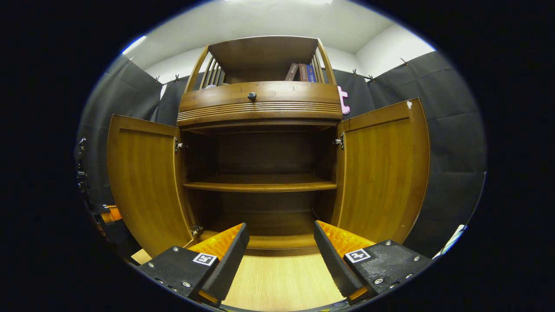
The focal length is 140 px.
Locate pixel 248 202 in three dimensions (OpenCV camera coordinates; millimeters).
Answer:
(-158, 234, 859)

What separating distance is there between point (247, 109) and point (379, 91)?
124.3cm

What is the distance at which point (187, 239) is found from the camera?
43.0 cm

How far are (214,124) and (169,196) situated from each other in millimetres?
326

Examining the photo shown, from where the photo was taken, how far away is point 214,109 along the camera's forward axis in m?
0.389

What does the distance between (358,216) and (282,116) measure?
0.387m

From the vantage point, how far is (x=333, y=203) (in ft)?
1.608

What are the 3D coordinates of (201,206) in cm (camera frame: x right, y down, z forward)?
(-34.3, 19.7, 59.6)

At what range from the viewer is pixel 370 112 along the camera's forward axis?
24.8cm

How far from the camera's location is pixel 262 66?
0.692 m

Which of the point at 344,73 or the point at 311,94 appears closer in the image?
the point at 311,94

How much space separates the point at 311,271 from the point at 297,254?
0.461 ft

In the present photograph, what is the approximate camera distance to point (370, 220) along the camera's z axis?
0.876 ft

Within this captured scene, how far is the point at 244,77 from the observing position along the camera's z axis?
29.20 inches

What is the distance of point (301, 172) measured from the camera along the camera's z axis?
0.832 meters

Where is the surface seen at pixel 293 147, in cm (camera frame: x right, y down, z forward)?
(11.6, -14.9, 82.2)

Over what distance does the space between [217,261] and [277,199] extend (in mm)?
803

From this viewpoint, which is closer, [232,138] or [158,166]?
[158,166]

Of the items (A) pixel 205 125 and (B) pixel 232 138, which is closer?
(A) pixel 205 125

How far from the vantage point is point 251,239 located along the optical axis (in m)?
0.564

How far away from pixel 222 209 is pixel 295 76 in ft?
3.216
